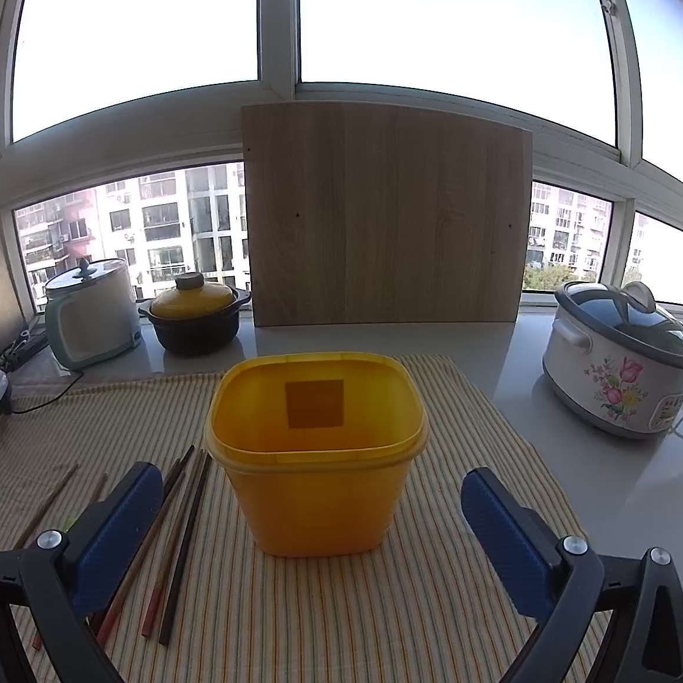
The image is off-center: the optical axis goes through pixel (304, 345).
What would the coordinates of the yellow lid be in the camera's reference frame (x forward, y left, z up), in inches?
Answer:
(22.0, 7.3, 4.0)
